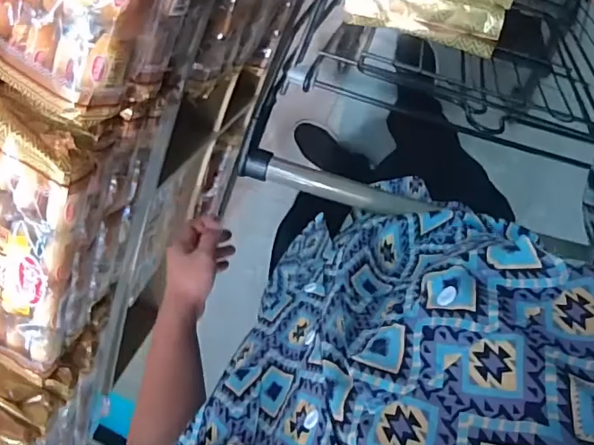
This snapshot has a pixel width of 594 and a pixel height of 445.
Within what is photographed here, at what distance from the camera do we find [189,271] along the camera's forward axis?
645mm

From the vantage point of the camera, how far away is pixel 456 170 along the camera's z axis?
816 millimetres

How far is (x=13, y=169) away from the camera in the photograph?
0.519 m

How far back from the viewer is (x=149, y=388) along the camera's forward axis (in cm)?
56.0

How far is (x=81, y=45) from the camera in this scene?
0.501 meters

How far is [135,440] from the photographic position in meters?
0.512

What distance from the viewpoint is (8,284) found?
58.3 cm
